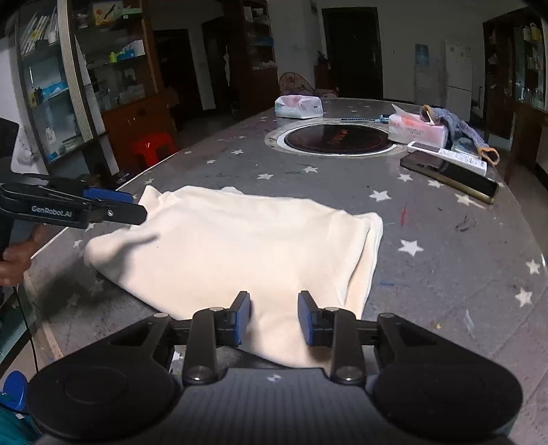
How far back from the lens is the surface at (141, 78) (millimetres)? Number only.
1819
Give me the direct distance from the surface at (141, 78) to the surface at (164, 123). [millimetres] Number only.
538
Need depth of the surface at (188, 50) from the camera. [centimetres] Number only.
370
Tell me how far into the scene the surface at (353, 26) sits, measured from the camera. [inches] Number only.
126
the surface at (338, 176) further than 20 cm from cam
yes
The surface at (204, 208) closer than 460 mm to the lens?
yes
